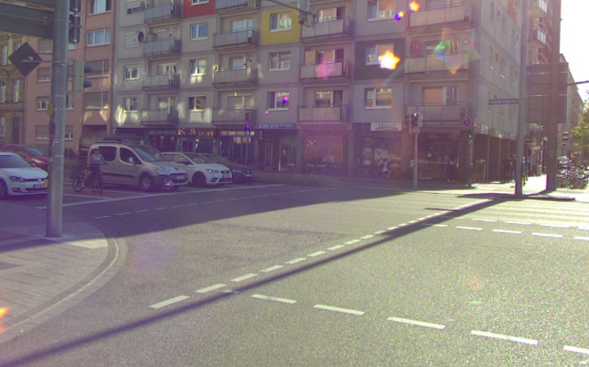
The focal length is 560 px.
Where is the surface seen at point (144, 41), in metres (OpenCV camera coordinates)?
(-12.83, -11.72, 46.50)

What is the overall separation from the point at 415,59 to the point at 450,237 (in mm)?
26873

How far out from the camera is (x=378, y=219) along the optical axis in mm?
12961

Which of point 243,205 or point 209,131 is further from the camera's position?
point 209,131

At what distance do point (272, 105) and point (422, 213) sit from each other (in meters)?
28.4

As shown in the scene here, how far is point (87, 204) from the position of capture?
49.2ft

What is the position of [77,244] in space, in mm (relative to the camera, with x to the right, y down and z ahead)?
(-3424, 955, 8569)

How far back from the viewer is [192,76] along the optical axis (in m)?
44.5

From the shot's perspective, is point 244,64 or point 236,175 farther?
point 244,64

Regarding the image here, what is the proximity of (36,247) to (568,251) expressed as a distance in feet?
27.1

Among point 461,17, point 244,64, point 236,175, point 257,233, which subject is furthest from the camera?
point 244,64

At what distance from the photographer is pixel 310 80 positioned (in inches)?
1553

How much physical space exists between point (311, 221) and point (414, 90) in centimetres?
2654

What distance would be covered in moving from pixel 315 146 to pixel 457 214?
34.4 metres

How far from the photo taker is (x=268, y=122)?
135 feet

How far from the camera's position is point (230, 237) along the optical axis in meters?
10.1

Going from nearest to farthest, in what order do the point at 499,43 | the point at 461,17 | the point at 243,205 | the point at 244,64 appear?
1. the point at 243,205
2. the point at 461,17
3. the point at 499,43
4. the point at 244,64

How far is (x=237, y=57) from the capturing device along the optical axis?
43.5 metres

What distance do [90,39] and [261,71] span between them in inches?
780

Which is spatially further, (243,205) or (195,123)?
(195,123)

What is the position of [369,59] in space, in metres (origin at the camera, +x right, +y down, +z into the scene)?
(4.79, -7.92, 38.01)

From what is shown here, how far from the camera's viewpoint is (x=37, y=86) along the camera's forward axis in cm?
5384

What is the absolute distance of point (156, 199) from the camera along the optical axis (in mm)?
16612
